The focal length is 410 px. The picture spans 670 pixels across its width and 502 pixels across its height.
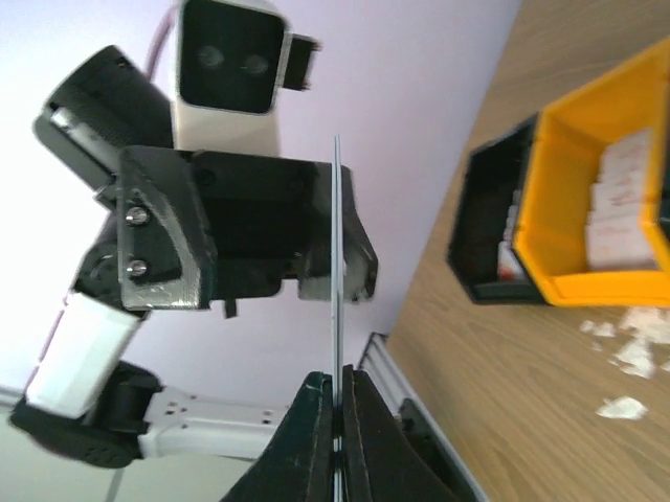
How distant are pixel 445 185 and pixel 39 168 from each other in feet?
2.197

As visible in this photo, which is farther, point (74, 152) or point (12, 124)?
point (12, 124)

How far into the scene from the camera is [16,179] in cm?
62.0

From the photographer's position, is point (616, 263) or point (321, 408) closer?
point (321, 408)

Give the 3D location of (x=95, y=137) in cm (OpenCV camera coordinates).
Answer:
(-13.3, -6.4, 22.4)

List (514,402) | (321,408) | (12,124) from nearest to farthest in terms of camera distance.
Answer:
1. (321,408)
2. (514,402)
3. (12,124)

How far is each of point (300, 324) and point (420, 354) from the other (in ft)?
0.811

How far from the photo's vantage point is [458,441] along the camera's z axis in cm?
47.5

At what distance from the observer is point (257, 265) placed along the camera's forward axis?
196mm

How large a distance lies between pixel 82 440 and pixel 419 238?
1.931 ft

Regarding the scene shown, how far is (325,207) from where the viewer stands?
18.1 cm

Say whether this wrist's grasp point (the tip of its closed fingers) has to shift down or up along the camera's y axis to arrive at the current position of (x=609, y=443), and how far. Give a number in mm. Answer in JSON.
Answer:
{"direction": "down", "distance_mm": 113}

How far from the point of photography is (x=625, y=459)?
295 mm

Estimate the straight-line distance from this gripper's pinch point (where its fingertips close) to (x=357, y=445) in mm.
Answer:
33

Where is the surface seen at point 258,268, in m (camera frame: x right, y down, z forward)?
(-0.038, 0.007, 0.196)

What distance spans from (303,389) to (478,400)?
44.1 centimetres

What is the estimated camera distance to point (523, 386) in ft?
1.333

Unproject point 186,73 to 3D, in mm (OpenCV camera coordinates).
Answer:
(-61, -72, 164)

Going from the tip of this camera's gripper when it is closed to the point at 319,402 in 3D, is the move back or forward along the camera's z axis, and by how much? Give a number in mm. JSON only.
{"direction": "back", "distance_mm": 20}

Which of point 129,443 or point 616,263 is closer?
point 616,263

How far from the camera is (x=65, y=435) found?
0.390 metres

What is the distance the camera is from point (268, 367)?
78.6cm

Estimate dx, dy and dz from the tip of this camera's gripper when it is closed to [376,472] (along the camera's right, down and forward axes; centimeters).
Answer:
(0.5, -0.4, -4.1)

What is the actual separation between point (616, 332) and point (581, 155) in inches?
6.48

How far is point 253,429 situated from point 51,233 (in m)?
0.475

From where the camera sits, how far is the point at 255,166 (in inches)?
7.20

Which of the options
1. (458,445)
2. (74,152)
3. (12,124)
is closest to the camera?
(74,152)
